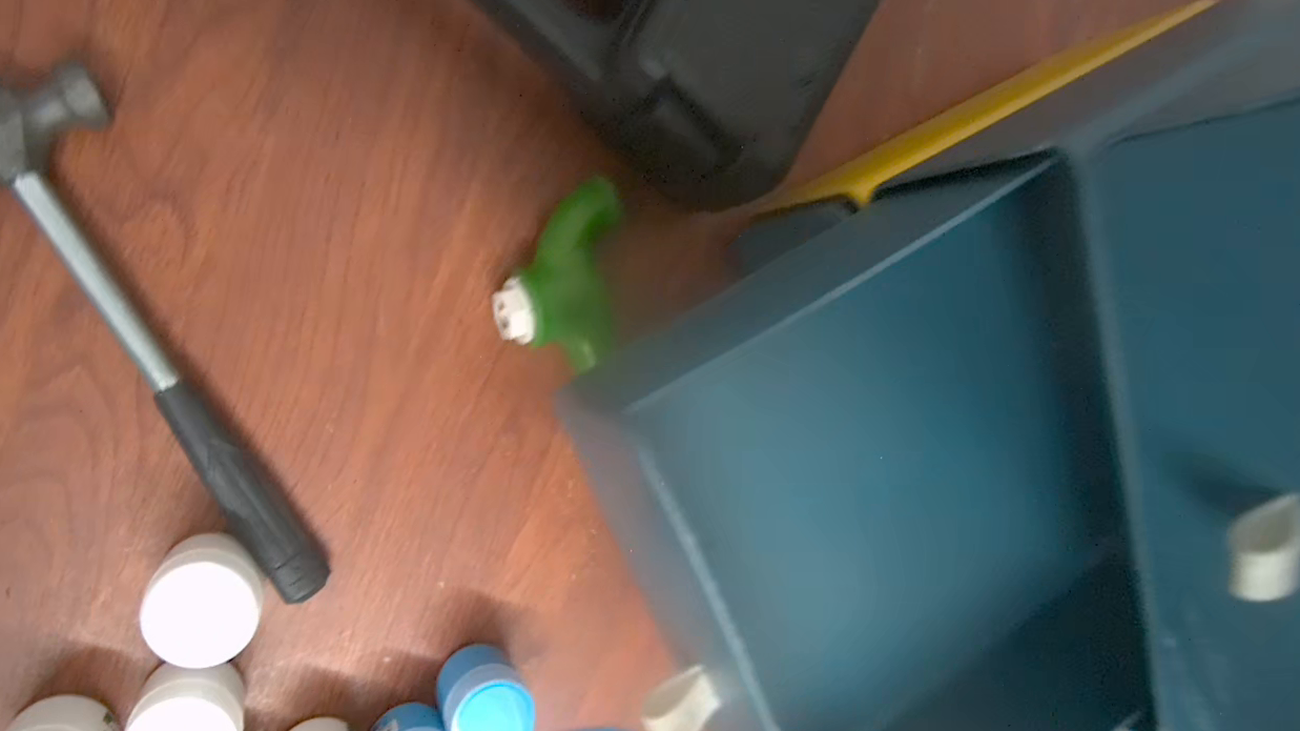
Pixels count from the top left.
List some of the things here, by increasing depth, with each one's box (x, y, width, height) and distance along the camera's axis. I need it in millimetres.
white bottle: [140, 533, 124, 135], 225 mm
green toy figure: [493, 177, 129, 196], 262 mm

